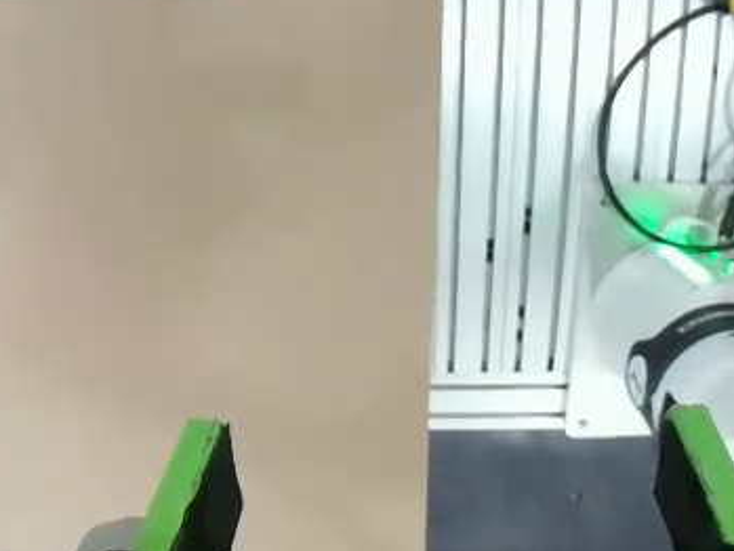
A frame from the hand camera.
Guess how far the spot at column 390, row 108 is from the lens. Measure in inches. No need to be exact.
18 inches

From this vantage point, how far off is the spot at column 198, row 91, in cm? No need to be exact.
45 centimeters

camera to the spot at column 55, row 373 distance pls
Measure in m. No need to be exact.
0.53 meters

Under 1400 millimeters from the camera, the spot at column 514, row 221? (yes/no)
yes

